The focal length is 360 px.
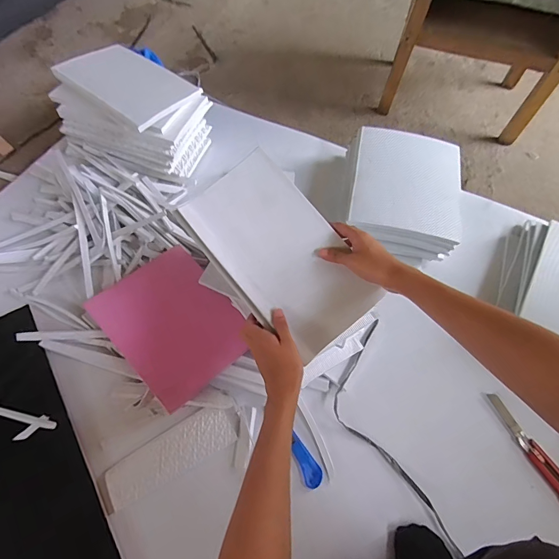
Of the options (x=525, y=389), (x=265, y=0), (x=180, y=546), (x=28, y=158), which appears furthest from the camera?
(x=265, y=0)

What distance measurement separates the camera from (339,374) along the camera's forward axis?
665 mm

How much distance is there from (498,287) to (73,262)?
88.7cm

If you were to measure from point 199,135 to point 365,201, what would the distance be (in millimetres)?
446

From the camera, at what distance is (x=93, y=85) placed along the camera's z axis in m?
0.786

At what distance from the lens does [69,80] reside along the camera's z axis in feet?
2.530

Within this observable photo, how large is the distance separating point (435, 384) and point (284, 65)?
3.704ft

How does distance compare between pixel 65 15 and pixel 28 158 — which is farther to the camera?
pixel 65 15

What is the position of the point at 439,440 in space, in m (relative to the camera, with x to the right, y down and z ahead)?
(0.290, 0.293, 0.657)

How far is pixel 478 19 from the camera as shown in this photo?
0.883 metres

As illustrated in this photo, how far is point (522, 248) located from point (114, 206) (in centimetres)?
87.3

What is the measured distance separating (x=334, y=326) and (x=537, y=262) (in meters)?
0.547

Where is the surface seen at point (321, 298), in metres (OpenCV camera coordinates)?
(0.058, 0.026, 0.491)

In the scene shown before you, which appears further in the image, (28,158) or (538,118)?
(538,118)

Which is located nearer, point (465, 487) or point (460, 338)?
point (460, 338)

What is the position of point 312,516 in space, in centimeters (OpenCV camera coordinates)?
(5.3, 37.4, 57.1)

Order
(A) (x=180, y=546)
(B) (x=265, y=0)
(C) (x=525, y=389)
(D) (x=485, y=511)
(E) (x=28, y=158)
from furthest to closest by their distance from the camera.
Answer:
(B) (x=265, y=0), (E) (x=28, y=158), (D) (x=485, y=511), (A) (x=180, y=546), (C) (x=525, y=389)

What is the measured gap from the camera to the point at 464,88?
121.5 centimetres

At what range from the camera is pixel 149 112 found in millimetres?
797

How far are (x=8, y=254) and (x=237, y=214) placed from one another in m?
0.570

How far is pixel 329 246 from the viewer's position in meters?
0.500

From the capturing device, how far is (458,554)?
54.7 cm

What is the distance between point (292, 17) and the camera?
4.744 ft
